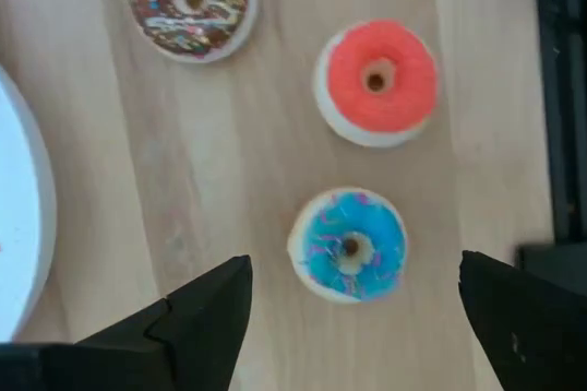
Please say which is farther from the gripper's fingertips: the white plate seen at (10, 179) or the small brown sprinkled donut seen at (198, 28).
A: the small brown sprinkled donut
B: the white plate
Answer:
B: the white plate
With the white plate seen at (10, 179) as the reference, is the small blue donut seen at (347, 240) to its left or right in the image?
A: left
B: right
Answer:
B: right
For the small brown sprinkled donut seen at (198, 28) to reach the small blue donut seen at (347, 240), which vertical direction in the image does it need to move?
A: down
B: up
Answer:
A: down
